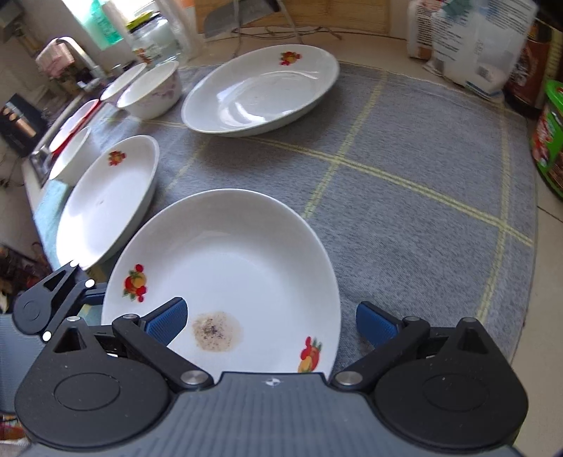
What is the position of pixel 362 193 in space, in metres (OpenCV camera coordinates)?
(0.065, -0.034, 0.181)

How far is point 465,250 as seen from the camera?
0.140m

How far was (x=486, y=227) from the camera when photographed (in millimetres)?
140

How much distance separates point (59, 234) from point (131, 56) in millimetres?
717

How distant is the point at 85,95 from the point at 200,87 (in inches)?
39.22

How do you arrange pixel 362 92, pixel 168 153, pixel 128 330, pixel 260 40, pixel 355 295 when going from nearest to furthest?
pixel 128 330, pixel 355 295, pixel 362 92, pixel 168 153, pixel 260 40

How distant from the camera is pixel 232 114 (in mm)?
265

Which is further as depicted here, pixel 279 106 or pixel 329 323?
pixel 279 106

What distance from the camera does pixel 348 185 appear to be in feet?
0.616

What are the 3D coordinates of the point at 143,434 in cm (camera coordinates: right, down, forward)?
(-2.4, 3.5, 3.3)

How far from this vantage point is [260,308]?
163 millimetres

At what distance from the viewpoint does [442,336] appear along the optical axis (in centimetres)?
7.1

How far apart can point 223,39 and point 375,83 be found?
1.260ft

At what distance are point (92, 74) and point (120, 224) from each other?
0.742 meters

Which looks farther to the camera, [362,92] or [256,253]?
[362,92]

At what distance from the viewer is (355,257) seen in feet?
0.537

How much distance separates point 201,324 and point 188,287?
3.1 cm

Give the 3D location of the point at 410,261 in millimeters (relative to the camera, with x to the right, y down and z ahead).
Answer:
(88, 14, 151)

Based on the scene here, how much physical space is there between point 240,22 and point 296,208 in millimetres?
327

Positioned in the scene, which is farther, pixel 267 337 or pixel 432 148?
pixel 432 148

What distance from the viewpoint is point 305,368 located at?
0.128m

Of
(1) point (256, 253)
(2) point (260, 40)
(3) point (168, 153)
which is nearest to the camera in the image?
(1) point (256, 253)

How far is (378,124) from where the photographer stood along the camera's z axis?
0.671ft
